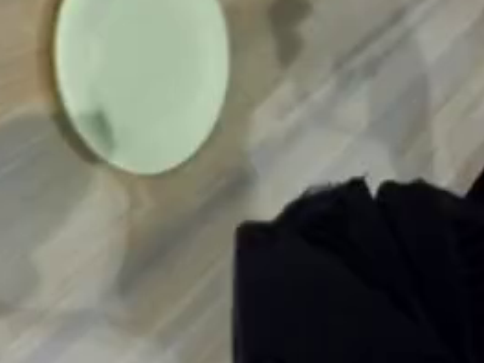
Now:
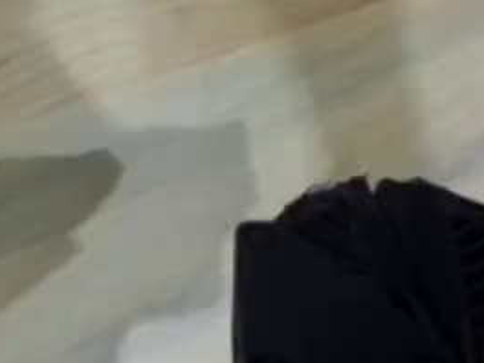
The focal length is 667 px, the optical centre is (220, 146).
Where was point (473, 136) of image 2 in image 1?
[256, 143]
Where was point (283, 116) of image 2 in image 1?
[69, 165]
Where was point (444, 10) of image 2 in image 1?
[215, 31]
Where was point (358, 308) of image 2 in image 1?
on the gripper
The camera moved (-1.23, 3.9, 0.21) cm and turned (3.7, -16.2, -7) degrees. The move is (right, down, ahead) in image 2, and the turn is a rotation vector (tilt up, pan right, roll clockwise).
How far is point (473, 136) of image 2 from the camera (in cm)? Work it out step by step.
In image 1: (256, 143)
Lens distortion: small
With the camera's turn undone = (256, 143) rotated by (-3.7, 16.2, 7) degrees = (451, 204)
Shift in y = 204 - 136 = 68 px
Pixels from centre = 204 - 146 = 58 px
Depth = (focal length * move down - pixels from centre * move ahead) / shift = (667 * 3.9 - 58 * 0.21) / 68 = (2601.3 - 12.18) / 68 = 2589.12 / 68 = 38.1 cm
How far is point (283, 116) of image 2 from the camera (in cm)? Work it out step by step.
In image 1: (69, 165)
Lens distortion: small
With the camera's turn undone = (69, 165) rotated by (-3.7, 16.2, 7) degrees = (256, 201)
Shift in y = 201 - 116 = 85 px
Pixels from centre = 201 - 146 = 55 px
Depth = (focal length * move down - pixels from centre * move ahead) / shift = (667 * 3.9 - 55 * 0.21) / 85 = (2601.3 - 11.55) / 85 = 2589.75 / 85 = 30.5 cm
